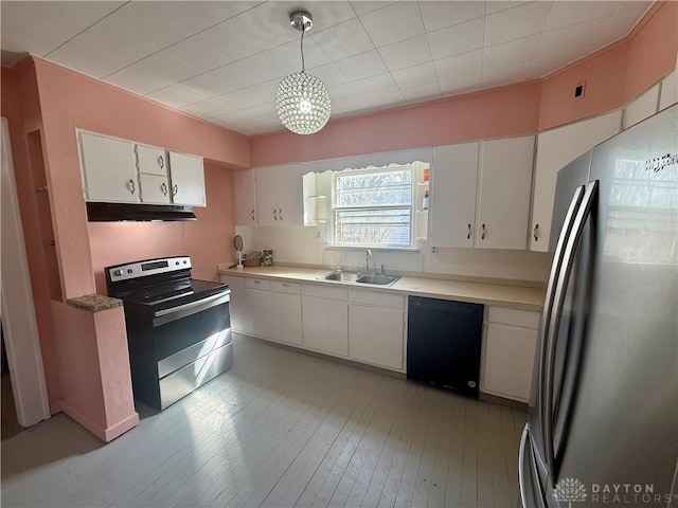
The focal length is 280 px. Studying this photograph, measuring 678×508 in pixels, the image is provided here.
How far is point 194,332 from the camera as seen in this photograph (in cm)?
246

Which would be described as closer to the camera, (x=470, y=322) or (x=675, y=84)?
(x=675, y=84)

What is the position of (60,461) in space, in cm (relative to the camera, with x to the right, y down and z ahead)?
(-177, 133, 179)

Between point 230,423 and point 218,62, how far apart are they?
2.57m

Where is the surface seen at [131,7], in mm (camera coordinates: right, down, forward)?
(-1017, -1210, 1379)

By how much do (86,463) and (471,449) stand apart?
98.0 inches

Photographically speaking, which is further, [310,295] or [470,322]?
[310,295]

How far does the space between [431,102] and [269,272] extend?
247cm

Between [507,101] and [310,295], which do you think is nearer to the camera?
[507,101]

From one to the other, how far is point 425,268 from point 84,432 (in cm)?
313

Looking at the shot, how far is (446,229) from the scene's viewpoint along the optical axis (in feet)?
8.47

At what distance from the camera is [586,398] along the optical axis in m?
0.67

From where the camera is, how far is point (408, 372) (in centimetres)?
260

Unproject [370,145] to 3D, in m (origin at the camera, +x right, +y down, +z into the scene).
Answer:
(0.32, -1.11, 2.87)

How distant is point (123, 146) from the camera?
7.33ft

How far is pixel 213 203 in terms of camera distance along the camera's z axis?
11.4 feet

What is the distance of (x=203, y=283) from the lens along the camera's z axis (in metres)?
2.87

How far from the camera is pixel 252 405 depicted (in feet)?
7.59

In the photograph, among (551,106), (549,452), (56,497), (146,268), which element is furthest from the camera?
(146,268)

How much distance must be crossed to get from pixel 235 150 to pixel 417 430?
3371mm

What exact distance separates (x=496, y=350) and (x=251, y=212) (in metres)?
3.06

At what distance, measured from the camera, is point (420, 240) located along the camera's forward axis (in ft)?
9.70

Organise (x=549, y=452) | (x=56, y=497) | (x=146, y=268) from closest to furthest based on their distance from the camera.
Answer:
(x=549, y=452) → (x=56, y=497) → (x=146, y=268)
